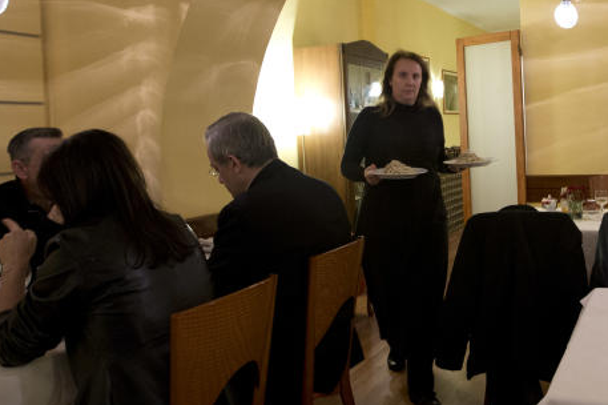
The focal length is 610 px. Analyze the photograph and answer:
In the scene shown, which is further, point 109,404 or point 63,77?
point 63,77

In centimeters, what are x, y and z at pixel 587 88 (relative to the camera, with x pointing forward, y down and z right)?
(531, -106, 264)

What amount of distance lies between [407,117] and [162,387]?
1.97 metres

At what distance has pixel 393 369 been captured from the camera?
11.8ft

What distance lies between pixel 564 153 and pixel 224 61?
3517 mm

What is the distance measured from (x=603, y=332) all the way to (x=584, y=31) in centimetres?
458

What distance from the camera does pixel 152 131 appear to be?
137 inches

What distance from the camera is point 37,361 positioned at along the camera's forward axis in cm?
175

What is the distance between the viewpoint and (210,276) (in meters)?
2.02

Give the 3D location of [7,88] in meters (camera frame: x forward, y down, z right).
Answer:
(3.72, -0.65, -1.60)

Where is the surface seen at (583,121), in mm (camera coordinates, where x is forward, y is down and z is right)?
(5365, -747, 2619)

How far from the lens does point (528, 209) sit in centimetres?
253

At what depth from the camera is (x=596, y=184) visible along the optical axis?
4.70 meters

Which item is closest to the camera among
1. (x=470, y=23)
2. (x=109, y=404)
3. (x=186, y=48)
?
(x=109, y=404)

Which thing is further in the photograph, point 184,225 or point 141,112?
point 141,112

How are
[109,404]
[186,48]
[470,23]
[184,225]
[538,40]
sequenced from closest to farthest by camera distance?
1. [109,404]
2. [184,225]
3. [186,48]
4. [538,40]
5. [470,23]

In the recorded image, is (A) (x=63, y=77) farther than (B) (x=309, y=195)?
Yes

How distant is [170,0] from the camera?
3.30 m

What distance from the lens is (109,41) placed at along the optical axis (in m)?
3.59

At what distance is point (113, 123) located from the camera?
3628mm

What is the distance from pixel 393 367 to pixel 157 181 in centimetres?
166

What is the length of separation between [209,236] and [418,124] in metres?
1.36

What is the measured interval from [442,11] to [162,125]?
23.4ft
